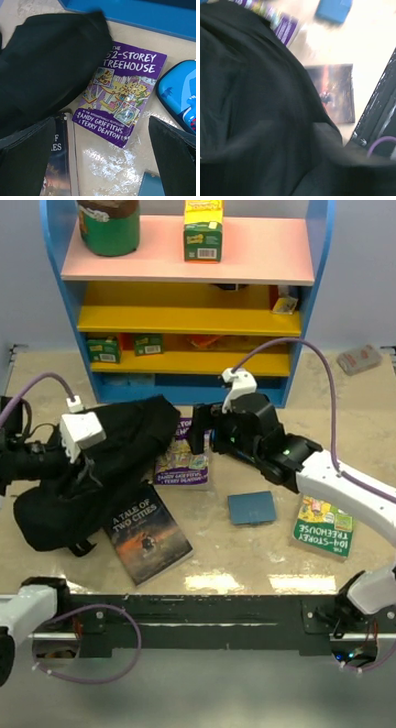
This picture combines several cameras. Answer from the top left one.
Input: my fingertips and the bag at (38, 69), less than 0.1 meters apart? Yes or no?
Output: No
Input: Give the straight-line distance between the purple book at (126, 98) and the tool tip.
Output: About 17.3 centimeters
